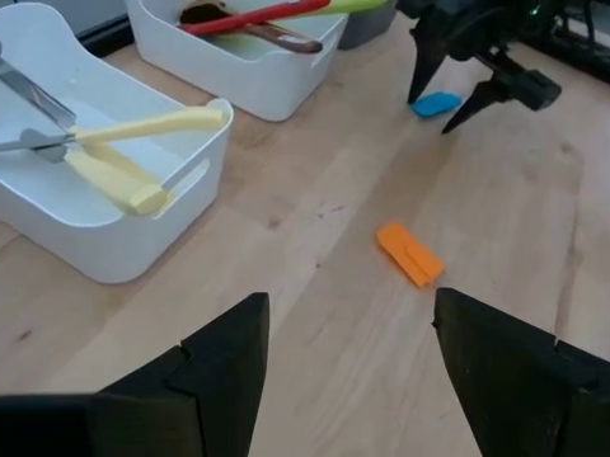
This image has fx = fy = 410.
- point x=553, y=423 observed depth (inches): 2.4
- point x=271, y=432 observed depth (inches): 9.6
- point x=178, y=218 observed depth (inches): 11.4
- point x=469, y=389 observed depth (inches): 3.4
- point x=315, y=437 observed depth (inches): 9.7
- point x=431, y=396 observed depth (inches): 10.8
